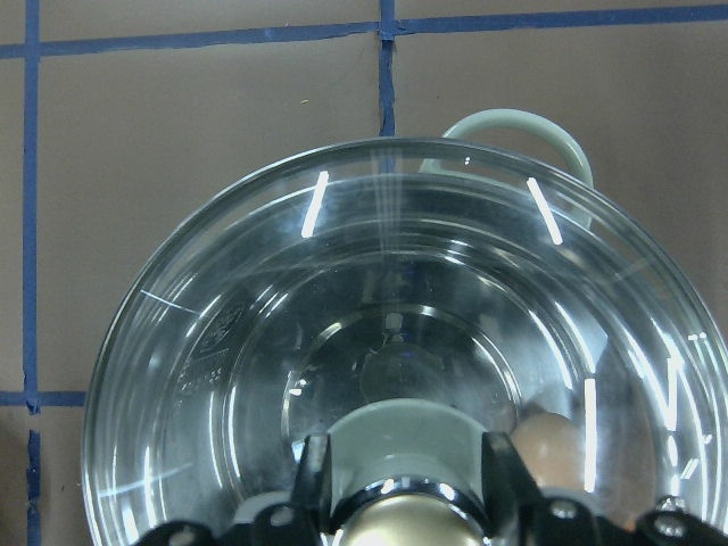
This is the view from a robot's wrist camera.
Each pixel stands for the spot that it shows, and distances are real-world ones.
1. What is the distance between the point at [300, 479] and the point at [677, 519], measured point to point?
approximately 8.2 centimeters
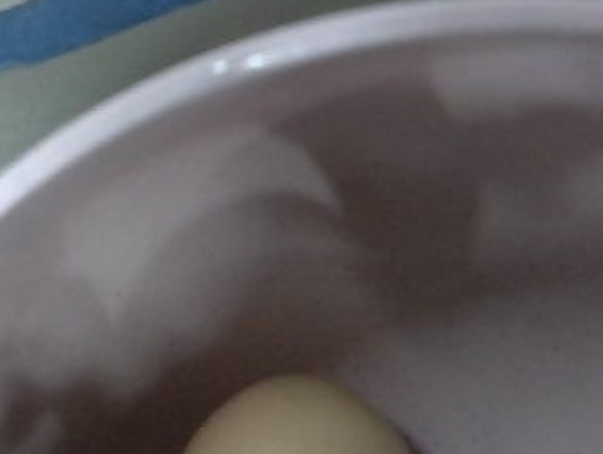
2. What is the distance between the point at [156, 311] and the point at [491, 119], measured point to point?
approximately 6.4 centimeters
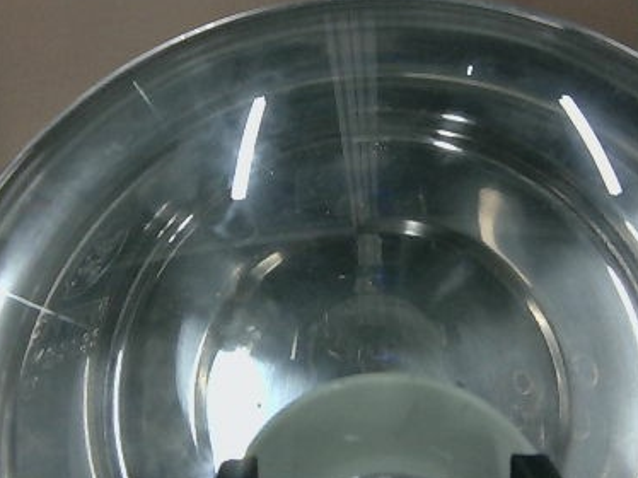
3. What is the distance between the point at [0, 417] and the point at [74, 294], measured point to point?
approximately 3.8 centimeters
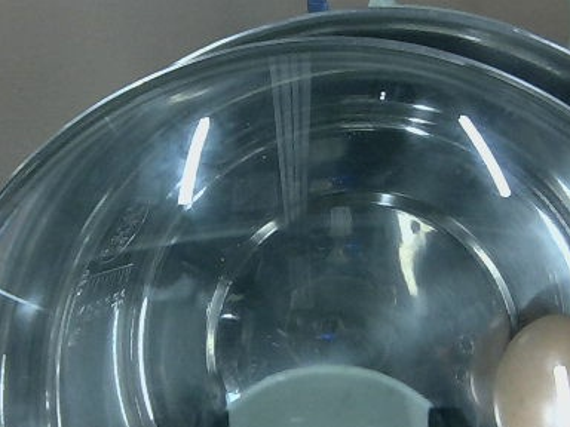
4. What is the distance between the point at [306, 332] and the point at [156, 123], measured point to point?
approximately 12.3 centimeters
